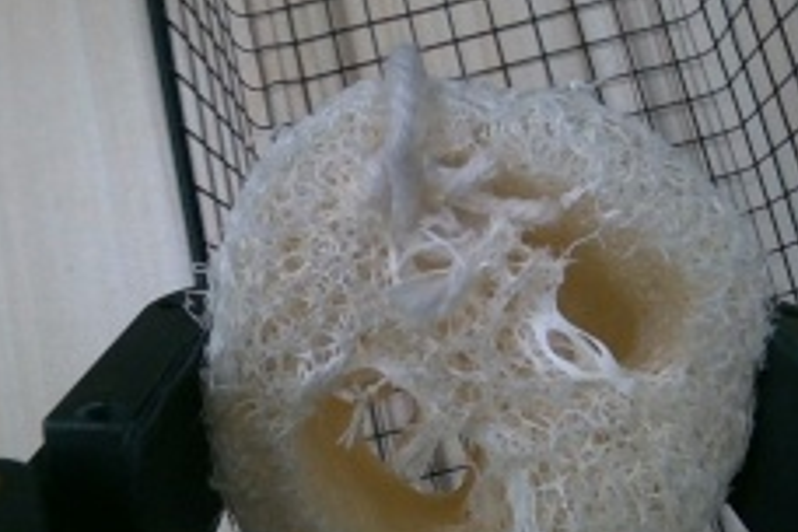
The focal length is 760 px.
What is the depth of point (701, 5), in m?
0.24
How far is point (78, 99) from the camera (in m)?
0.26
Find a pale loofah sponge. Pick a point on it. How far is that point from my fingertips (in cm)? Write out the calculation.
Where the fingertips would meet: at (454, 320), depth ≈ 11.2 cm
Pale loofah sponge: at (491, 320), depth ≈ 6.7 cm
Forward = object depth − fingertip depth = 6.7 − 11.2 = -4.5 cm
Right of the fingertips ≈ 0.0 cm
Down from the fingertips ≈ -0.3 cm
Straight-line distance = √(forward² + right² + down²) = √((-4.5)² + 0.0² + (-0.3)²) = 4.5 cm
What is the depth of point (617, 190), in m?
0.06
